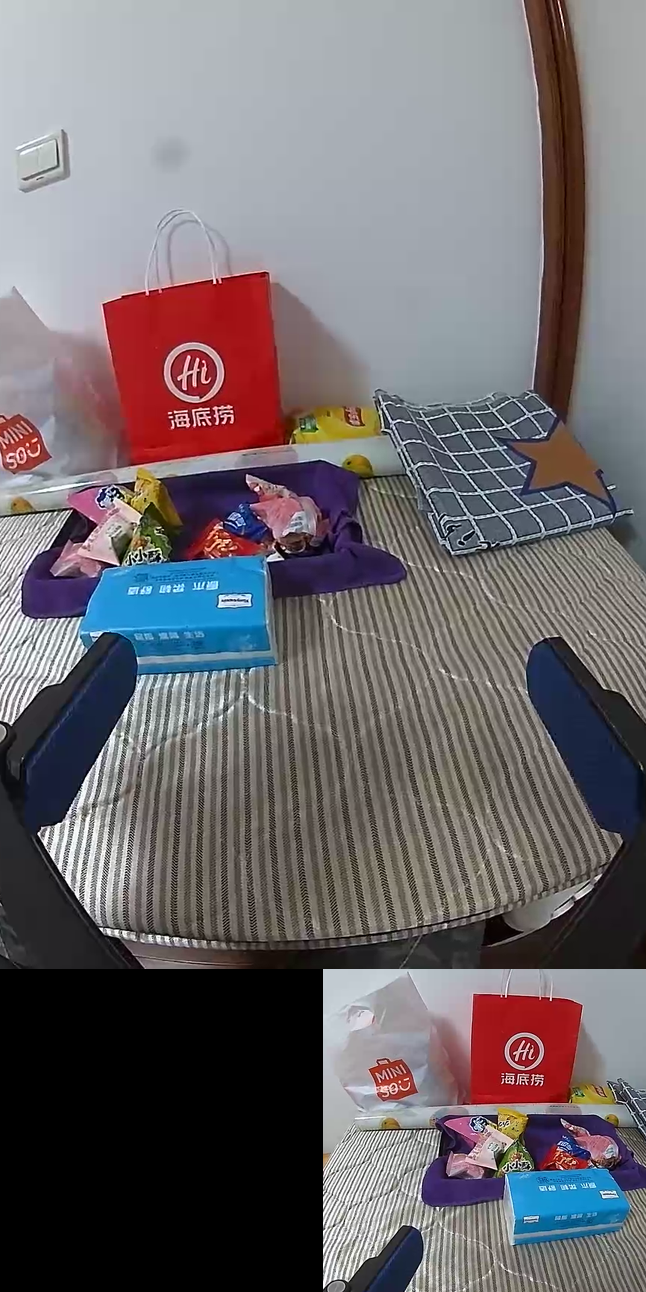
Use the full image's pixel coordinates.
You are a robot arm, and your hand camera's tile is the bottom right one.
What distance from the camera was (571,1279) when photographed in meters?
0.280

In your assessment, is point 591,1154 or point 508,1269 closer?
point 508,1269

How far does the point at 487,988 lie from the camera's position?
587 mm

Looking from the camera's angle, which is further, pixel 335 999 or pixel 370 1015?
pixel 335 999

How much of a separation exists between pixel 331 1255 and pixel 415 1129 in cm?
33.2

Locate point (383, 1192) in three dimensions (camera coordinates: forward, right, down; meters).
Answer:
(0.420, -0.167, 0.096)

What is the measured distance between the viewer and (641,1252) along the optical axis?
0.299 meters

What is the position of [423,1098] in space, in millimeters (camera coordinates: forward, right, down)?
(579, -131, -68)

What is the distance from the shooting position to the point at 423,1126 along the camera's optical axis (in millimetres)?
577

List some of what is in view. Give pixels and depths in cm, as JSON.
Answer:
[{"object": "rolled sheet", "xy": [407, 1121], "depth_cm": 56.7}, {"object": "red paper bag", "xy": [526, 1050], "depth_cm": 56.9}, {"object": "yellow packet", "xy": [591, 1095], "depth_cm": 65.6}, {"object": "blue tissue pack", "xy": [564, 1207], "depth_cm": 31.1}, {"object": "purple cloth", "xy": [461, 1189], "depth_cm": 38.7}, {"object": "grey plastic bag", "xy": [385, 1059], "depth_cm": 51.9}]

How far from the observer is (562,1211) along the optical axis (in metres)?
0.306

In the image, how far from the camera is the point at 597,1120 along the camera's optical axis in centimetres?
56.3

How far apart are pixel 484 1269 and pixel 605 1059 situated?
2.058 ft

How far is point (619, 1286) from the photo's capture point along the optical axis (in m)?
0.261

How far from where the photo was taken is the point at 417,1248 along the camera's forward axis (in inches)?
4.13

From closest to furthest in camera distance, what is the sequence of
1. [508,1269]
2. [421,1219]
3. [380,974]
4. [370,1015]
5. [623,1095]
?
1. [508,1269]
2. [421,1219]
3. [370,1015]
4. [380,974]
5. [623,1095]

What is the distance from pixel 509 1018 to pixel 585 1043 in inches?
9.88

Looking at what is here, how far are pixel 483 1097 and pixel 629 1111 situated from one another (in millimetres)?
350
